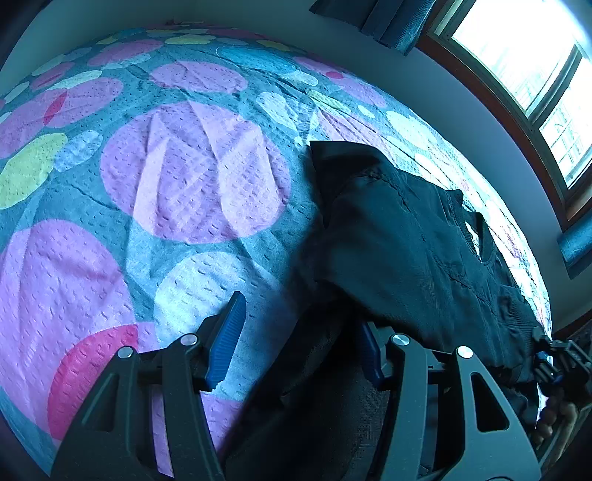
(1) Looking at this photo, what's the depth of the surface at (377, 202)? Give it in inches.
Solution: 5.7 in
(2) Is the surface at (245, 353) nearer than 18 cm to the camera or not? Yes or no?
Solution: yes
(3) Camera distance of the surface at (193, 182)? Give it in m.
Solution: 0.143 m
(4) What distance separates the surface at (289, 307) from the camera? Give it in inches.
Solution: 5.1 in
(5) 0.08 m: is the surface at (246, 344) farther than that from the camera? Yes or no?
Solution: yes
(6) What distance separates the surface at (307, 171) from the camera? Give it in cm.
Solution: 20.6 cm
